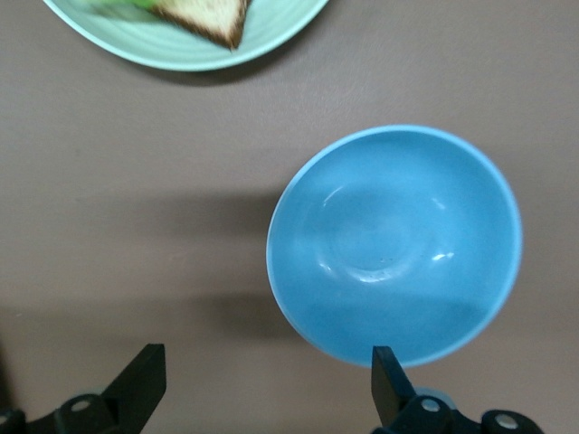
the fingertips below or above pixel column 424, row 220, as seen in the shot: Below.
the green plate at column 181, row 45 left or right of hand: Left.
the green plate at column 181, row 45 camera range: 202 millimetres.
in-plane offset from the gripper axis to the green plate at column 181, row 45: 54 millimetres to the left and 160 millimetres up.
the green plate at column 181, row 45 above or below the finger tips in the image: Above.
